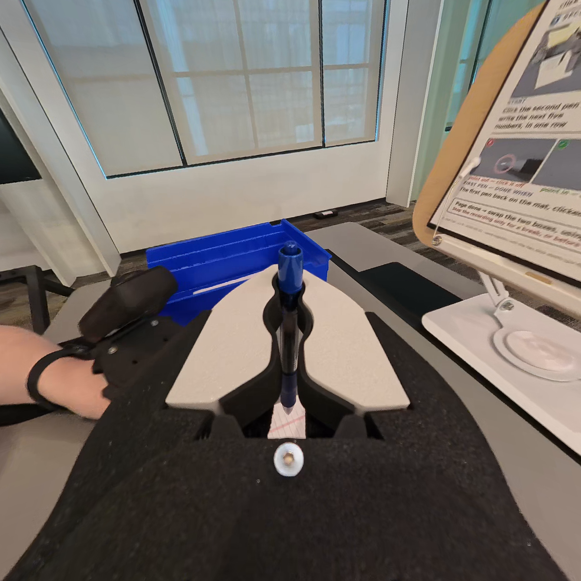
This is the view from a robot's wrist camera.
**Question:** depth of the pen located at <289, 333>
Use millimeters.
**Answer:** roughly 126 mm

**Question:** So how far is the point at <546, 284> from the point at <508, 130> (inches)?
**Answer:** roughly 6.4 in

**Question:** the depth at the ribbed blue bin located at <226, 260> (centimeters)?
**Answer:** roughly 51.3 cm

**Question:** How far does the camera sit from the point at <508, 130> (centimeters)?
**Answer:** roughly 24.3 cm

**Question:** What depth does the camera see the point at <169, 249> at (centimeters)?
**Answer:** roughly 47.3 cm

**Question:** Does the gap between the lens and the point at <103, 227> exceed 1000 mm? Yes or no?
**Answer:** yes

